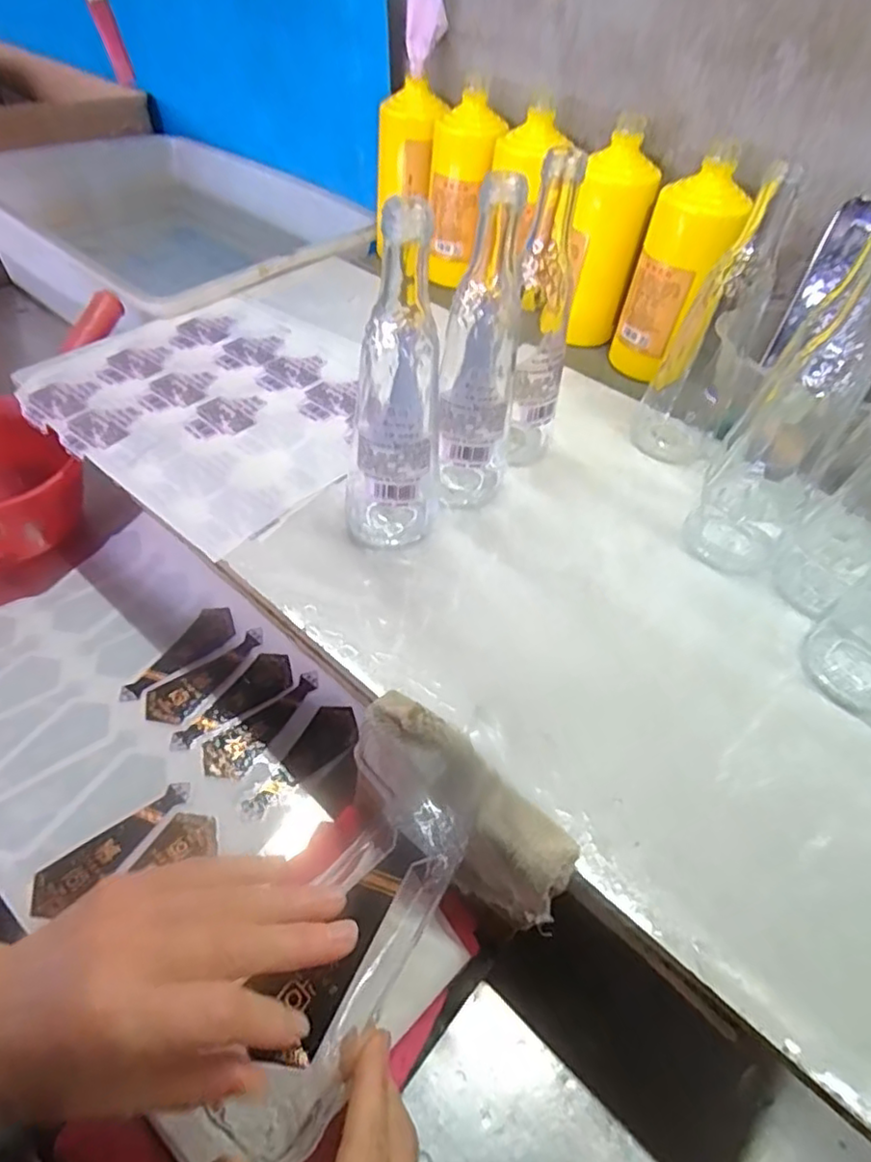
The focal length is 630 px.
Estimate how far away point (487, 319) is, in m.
0.399
